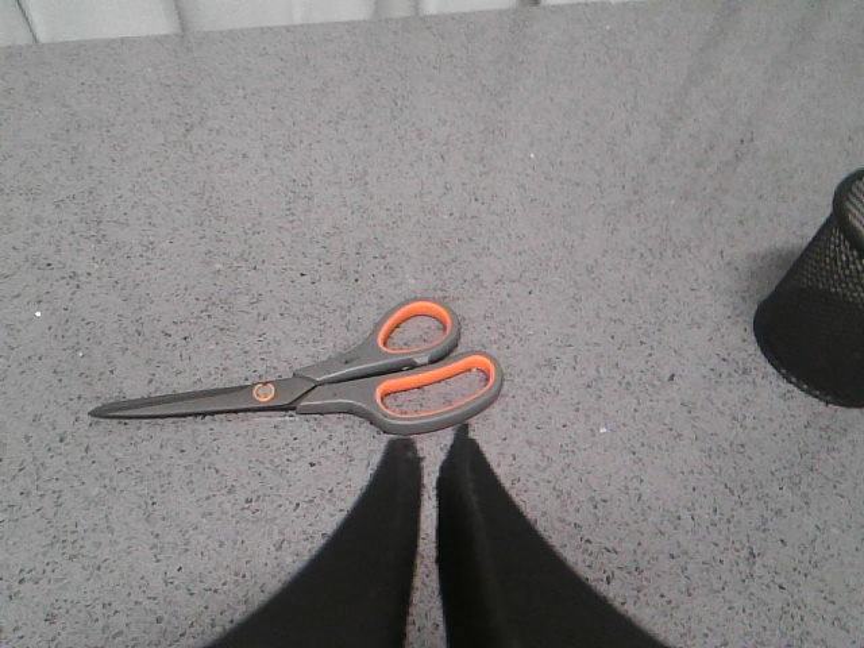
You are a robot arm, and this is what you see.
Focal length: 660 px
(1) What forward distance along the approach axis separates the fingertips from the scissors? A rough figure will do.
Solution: 20 cm
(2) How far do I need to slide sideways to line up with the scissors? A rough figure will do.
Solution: left: 4 cm
